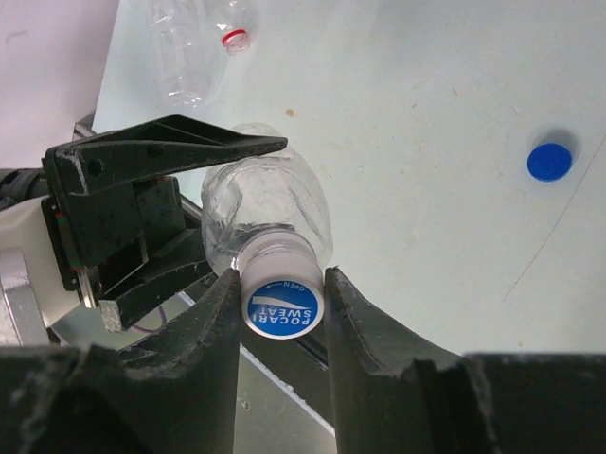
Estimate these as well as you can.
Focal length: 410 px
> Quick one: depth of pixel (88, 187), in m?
Somewhere near 0.178m.
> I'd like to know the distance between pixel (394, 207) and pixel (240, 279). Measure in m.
I'd say 0.289m.
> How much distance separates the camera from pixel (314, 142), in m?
About 0.451m from the camera.
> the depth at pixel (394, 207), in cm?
About 40.6cm.
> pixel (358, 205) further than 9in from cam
yes
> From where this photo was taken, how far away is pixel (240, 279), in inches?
I'd estimate 5.6in.
